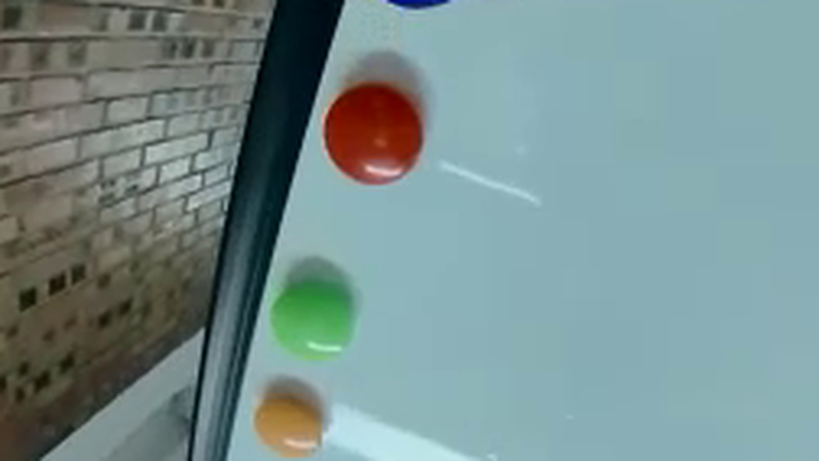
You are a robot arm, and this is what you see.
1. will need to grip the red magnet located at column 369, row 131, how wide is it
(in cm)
2.9cm
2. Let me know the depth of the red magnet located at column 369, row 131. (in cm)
13.7cm
